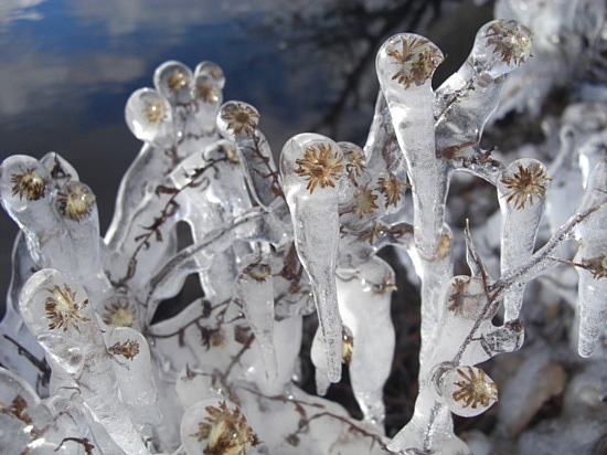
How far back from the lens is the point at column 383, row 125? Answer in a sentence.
As far as I can tell, the point at column 383, row 125 is 39.6 cm from the camera.
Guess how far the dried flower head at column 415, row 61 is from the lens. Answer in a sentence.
Looking through the camera, the dried flower head at column 415, row 61 is about 35.1 cm away.
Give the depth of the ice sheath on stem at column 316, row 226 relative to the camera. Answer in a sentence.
The ice sheath on stem at column 316, row 226 appears at a camera distance of 34.4 cm.
